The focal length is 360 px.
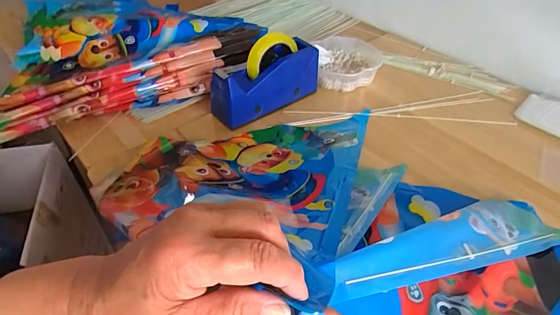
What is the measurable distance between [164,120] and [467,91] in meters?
0.595

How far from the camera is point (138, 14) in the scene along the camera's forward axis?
0.838m

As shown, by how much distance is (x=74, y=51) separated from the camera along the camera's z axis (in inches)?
29.93

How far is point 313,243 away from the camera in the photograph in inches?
14.34

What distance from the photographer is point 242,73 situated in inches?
24.21

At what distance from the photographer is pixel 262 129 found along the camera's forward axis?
0.634 meters

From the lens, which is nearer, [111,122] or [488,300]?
[488,300]

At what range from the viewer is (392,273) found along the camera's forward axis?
33.5 centimetres

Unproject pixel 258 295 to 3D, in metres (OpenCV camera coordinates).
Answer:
(-0.011, 0.073, 0.192)

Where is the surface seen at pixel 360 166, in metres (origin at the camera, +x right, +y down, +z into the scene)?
(0.125, 0.014, 0.564)

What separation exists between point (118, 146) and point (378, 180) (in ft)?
1.380

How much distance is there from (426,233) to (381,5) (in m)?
1.062

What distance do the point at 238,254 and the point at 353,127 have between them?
48.9 centimetres

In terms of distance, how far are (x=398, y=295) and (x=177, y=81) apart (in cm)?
52.2

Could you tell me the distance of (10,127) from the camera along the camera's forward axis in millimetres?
580

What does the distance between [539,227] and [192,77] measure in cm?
60.2

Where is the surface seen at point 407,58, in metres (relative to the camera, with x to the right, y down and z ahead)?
(0.291, -0.227, 0.835)

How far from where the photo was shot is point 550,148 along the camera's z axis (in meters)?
0.619

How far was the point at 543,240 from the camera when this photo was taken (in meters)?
0.471

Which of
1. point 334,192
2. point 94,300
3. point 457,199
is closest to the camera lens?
point 94,300

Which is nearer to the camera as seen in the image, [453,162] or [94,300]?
[94,300]

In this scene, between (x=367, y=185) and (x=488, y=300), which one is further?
(x=367, y=185)

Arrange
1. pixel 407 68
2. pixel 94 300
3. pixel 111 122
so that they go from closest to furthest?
pixel 94 300
pixel 111 122
pixel 407 68
